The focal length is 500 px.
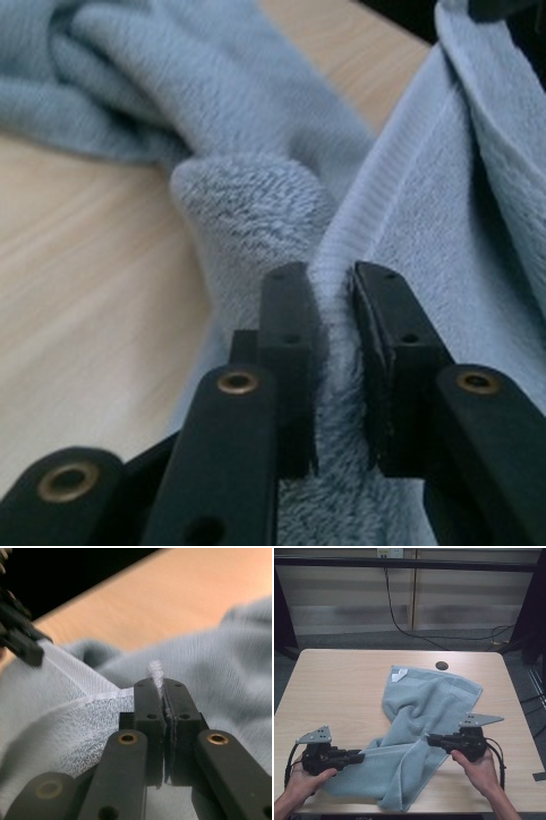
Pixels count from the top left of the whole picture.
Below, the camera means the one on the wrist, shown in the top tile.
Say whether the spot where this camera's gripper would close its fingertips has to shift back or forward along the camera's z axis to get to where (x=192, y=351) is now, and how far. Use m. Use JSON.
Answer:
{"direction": "forward", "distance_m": 0.074}

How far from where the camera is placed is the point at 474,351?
163mm

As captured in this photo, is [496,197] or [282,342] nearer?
[282,342]

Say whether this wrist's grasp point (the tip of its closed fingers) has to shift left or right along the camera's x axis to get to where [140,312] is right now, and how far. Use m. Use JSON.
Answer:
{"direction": "left", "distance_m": 0.063}

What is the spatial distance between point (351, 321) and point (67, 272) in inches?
5.16

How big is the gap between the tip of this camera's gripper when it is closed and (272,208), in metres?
0.062

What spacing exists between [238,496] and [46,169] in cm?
20.9

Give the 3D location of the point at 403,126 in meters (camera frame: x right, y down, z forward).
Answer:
(0.044, -0.050, 0.166)

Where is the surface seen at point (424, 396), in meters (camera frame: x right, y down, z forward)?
(0.023, 0.019, 0.076)

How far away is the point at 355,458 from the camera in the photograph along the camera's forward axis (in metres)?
0.090

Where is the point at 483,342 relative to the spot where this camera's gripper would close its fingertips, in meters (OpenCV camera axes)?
(0.060, 0.016, 0.054)

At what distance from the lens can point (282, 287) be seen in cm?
9.8

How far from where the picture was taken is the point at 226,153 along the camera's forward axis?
0.197 meters

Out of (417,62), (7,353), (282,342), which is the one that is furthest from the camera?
(417,62)

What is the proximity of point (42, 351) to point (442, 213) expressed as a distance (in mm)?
143

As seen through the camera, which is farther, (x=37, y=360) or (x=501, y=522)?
(x=37, y=360)

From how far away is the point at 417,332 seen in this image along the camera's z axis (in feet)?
0.260

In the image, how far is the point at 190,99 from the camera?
0.204 metres

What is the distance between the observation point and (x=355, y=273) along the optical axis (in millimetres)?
108

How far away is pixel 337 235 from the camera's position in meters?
0.124

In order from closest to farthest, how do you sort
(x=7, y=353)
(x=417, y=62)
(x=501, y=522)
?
(x=501, y=522) < (x=7, y=353) < (x=417, y=62)

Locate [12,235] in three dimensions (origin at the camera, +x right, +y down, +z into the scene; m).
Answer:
(-0.102, -0.015, 0.194)

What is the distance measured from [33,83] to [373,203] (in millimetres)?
188

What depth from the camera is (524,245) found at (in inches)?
6.51

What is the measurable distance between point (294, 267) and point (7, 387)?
105mm

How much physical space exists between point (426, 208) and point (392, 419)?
0.329 feet
